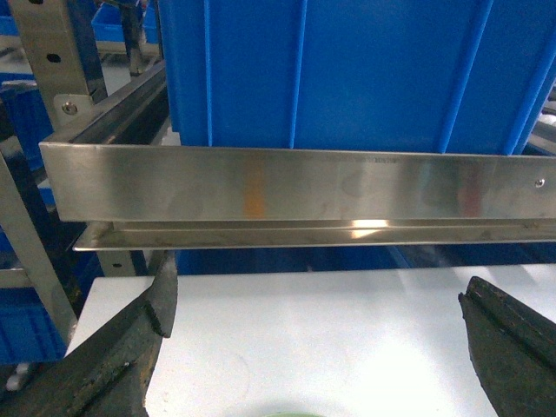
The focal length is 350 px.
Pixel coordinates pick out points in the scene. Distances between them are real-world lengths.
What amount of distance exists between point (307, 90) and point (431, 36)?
0.334 feet

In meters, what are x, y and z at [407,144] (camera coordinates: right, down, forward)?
(0.110, -0.063, 0.306)

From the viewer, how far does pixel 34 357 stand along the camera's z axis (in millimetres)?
789

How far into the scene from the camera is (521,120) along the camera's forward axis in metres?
0.303

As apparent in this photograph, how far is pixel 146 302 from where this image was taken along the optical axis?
8.2cm

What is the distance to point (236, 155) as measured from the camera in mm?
282

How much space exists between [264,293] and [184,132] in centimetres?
20.0

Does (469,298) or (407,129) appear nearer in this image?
(469,298)

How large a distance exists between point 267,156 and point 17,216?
1.106 ft

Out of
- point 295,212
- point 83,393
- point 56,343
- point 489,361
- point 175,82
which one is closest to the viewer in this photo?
point 83,393

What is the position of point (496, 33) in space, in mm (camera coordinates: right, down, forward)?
(165, -142, 267)

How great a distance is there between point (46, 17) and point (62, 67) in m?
0.043

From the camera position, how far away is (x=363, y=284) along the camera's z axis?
417mm

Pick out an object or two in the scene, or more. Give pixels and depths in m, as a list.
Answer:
- steel shelf rail (295, 186): 0.302 m

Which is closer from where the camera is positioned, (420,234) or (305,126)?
(305,126)

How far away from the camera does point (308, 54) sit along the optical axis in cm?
26.1

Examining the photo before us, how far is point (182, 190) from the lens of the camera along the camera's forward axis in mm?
295

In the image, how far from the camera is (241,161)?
0.935ft
